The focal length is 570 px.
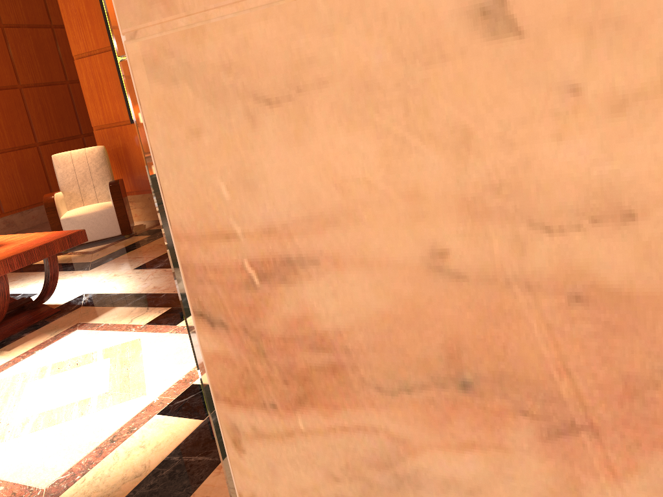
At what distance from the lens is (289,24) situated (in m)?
0.24

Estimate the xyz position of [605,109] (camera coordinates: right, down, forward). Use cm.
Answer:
(9, -4, 20)

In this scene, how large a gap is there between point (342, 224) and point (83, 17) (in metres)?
6.93

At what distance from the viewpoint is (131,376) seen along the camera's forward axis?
2.72 metres

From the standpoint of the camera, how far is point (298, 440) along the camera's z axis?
301mm

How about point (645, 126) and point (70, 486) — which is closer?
point (645, 126)

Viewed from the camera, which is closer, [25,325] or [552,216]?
[552,216]

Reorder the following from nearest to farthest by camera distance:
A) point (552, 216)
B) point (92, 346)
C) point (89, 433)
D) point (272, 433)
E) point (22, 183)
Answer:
1. point (552, 216)
2. point (272, 433)
3. point (89, 433)
4. point (92, 346)
5. point (22, 183)

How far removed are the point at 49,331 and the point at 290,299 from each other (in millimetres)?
3750

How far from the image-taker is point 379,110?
0.23 metres

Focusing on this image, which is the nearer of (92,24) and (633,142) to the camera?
(633,142)

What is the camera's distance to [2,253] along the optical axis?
135 inches

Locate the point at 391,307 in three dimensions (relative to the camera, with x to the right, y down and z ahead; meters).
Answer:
(0.03, 0.04, 0.26)

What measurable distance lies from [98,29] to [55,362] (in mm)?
4361

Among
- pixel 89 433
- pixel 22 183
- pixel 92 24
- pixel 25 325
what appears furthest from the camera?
pixel 22 183

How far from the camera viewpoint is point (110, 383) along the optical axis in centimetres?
269

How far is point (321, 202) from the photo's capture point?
0.25m

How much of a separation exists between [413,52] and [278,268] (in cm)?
12

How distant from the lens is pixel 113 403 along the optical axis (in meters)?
2.49

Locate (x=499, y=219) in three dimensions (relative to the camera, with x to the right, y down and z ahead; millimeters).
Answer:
(65, -2, 224)

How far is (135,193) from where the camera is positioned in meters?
6.69

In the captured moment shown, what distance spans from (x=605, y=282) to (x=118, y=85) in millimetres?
6744

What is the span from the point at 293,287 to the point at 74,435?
239 centimetres
